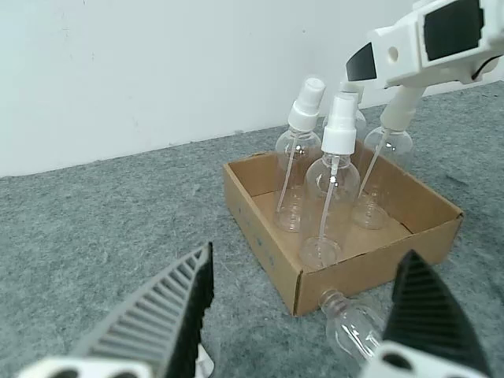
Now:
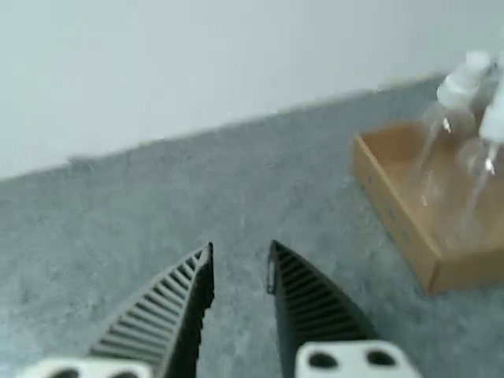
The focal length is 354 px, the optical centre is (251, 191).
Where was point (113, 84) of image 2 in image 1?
out of view
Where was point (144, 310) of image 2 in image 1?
on the gripper
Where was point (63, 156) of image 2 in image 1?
out of view
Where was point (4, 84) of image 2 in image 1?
out of view
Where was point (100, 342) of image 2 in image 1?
on the gripper
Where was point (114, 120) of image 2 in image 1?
out of view
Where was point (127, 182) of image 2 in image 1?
out of view
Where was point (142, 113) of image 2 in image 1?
out of view
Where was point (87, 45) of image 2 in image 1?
out of view
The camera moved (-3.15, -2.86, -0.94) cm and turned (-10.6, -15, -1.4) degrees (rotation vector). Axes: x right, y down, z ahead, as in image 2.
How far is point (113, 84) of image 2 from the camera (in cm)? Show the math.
Match in image 1: out of view, so can't triangulate
Estimated depth ≈ 39.3 cm
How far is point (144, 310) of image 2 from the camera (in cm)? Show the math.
Match in image 1: it moves with the camera, so can't triangulate
Estimated depth ≈ 8.9 cm
